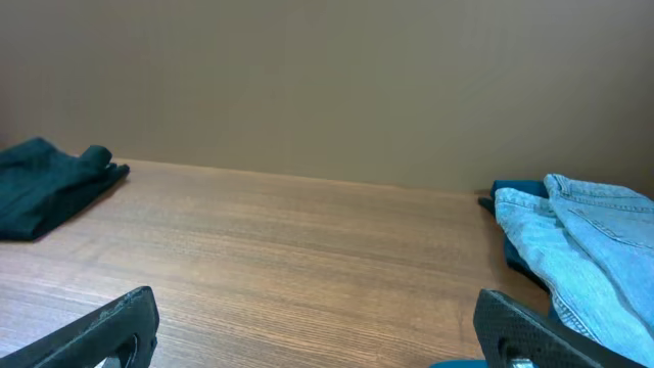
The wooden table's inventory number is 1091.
> Depth ordering question: the surface at (124, 228) in front of the dark blue garment at (519, 262) relative to the camera? Return a boolean.
False
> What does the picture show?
Two dark gripper fingers reach over a wooden surface with a dark cloth on the left and light blue denim on top of darker fabric on the right, in front of a plain wall.
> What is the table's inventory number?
It's 1091
> Distance from the plain beige wall at (327, 83) to the dark blue garment at (519, 262)?
15.5 inches.
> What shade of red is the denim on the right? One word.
Blue
> Distance of the plain beige wall at (327, 83) from the lens?
22.5 inches.
